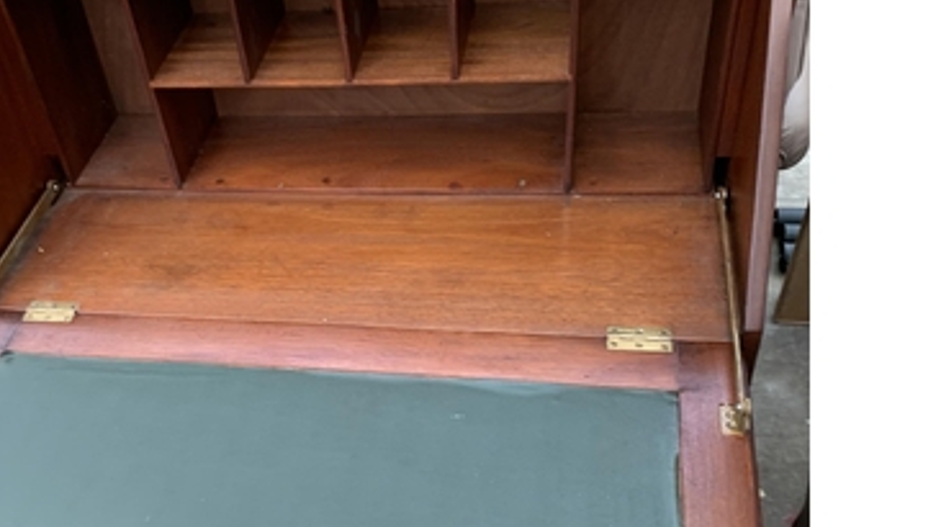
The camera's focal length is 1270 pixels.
As the crow flies, the surface at (134,402) to the green leather writing surface located at (325,487) is 0.22 m.
The z-distance from the camera to the surface at (674,73) is 1.37 m.
From the camera's viewpoint, the farther of the green leather writing surface located at (325,487) and the surface at (137,314) is the surface at (137,314).
